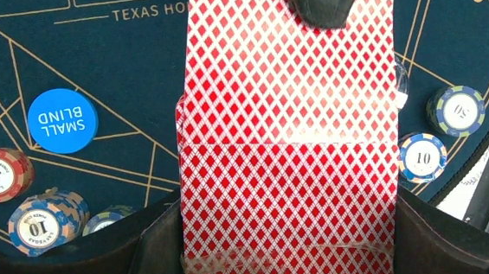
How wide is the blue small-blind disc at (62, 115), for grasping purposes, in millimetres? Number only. 52
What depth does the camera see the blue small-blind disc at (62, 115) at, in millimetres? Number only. 281
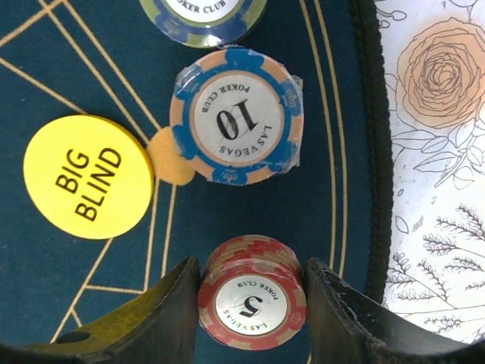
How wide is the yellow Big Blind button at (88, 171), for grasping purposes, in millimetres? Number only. 50
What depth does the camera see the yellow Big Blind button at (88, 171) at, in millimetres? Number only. 149
